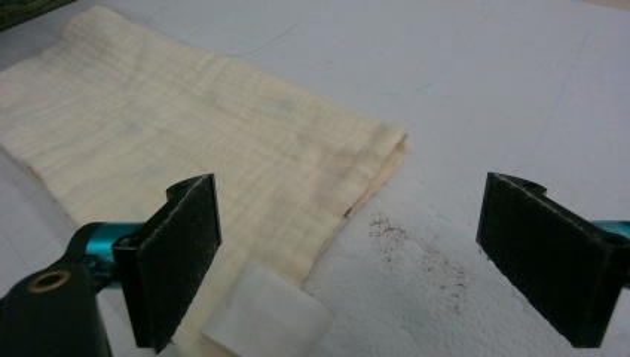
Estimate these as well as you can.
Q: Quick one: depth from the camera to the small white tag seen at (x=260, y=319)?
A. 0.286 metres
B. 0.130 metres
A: B.
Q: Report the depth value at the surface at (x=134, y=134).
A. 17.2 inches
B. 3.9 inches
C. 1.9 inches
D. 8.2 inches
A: D.
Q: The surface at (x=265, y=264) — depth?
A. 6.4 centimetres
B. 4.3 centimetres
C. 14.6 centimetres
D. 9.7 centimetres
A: C.
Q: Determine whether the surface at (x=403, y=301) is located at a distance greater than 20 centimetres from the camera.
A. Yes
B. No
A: B.
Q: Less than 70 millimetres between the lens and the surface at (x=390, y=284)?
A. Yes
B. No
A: B.
